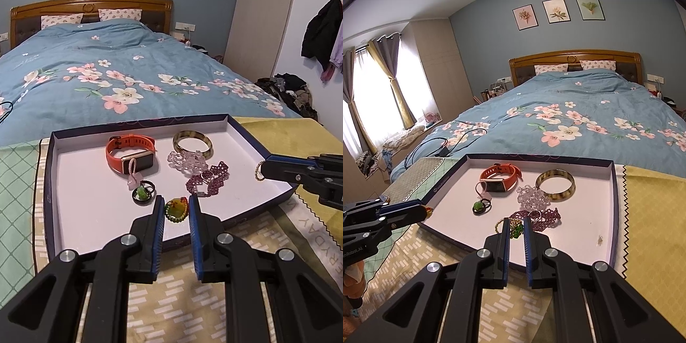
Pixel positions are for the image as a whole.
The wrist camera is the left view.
What's the straight distance from the tray at (95, 196) over to the orange watch at (130, 156) in m?
The straight-line distance between the tray at (95, 196) and the orange watch at (130, 156) is 0.063 metres.

To grasp the orange watch at (130, 156), what opening width is needed in m?
To fit around the orange watch at (130, 156), the fingers should spread 0.064 metres.

How far from the camera would you say the tray at (95, 196) is in m?
In this image, the depth of the tray at (95, 196) is roughly 0.212 metres.

